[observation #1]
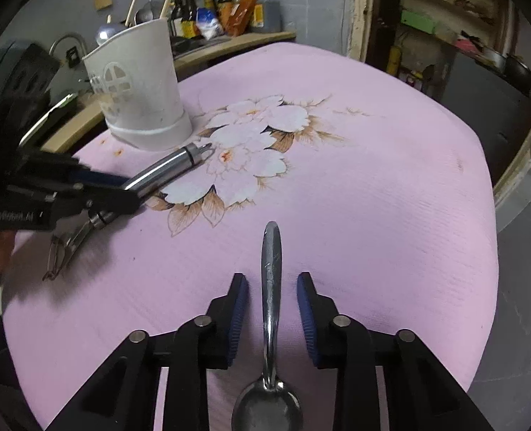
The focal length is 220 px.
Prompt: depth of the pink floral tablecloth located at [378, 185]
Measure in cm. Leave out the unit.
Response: 15.2

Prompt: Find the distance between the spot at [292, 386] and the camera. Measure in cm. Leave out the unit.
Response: 8.3

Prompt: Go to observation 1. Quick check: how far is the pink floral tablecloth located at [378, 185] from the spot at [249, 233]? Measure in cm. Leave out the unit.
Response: 10.3

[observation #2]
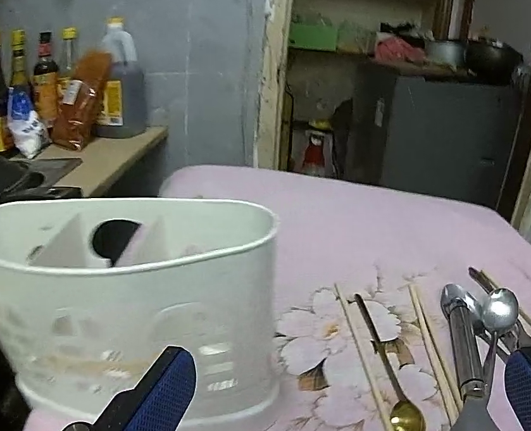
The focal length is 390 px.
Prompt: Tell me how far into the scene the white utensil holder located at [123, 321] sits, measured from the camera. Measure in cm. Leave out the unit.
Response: 16.0

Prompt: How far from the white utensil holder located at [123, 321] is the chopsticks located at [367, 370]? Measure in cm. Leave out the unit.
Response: 17.0

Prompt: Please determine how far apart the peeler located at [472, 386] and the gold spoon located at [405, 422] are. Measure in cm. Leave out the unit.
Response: 6.0

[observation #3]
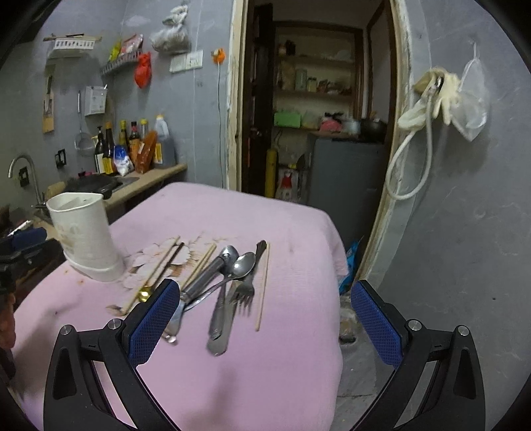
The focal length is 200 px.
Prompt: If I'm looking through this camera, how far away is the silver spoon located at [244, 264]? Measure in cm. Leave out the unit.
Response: 28.7

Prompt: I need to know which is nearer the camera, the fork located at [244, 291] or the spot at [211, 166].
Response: fork located at [244, 291]

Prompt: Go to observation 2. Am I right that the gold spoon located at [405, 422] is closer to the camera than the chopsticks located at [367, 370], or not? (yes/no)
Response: yes

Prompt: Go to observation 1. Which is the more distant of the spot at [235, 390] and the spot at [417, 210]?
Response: spot at [417, 210]

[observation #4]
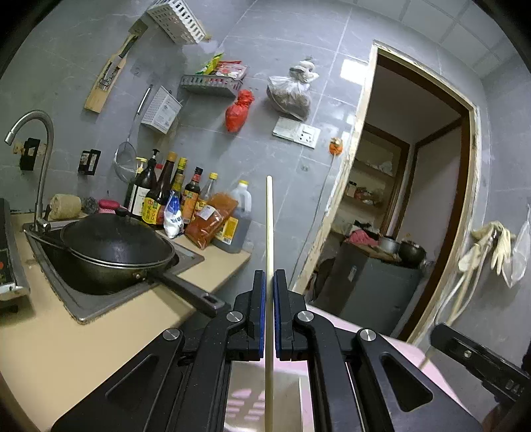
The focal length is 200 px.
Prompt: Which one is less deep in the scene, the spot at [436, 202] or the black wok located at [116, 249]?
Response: black wok located at [116, 249]

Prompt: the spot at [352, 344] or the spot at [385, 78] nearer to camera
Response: spot at [352, 344]

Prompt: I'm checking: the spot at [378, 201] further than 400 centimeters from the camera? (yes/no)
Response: no

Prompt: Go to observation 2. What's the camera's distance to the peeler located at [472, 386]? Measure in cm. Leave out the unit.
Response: 22.2

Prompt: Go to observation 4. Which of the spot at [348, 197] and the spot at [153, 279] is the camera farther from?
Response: spot at [348, 197]

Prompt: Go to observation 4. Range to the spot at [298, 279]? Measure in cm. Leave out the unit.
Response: 77.5

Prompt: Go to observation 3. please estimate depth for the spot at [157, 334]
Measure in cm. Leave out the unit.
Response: 7.4

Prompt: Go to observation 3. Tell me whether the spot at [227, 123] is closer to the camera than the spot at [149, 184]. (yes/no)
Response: no

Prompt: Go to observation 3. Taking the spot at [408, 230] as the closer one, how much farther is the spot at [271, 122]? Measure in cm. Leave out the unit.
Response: 91.3

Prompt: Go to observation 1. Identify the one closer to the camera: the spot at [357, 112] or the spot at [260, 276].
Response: spot at [260, 276]

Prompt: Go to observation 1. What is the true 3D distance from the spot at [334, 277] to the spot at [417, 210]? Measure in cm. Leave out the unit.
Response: 8.7

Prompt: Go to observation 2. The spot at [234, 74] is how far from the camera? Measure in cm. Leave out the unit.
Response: 79.8

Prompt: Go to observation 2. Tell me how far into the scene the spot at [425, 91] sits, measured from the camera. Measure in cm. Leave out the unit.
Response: 109.9

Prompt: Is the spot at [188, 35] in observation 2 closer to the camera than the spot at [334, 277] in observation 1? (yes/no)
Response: no

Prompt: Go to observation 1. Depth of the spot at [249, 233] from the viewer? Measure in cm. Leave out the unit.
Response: 13.5

